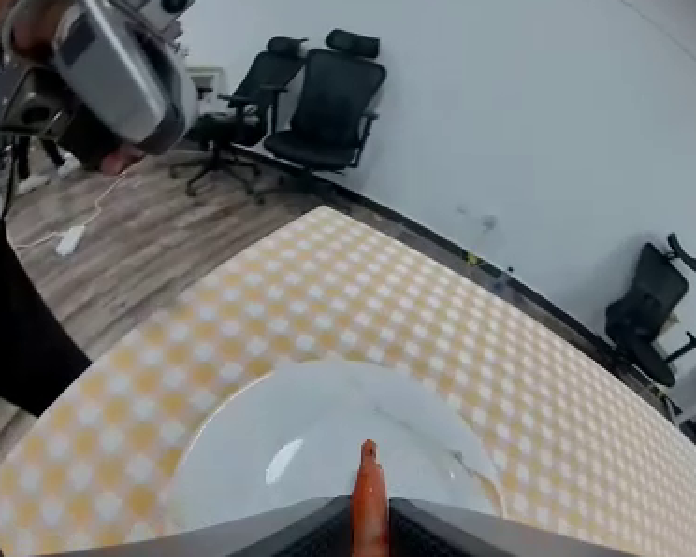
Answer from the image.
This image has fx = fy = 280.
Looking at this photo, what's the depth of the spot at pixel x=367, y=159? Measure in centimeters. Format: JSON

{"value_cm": 215.9}

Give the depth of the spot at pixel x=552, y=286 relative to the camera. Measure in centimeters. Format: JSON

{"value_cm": 186.1}

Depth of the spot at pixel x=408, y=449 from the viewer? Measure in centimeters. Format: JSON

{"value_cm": 12.4}

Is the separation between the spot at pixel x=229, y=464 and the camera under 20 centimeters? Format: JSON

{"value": true}

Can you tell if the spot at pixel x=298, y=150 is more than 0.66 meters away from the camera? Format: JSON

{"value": true}

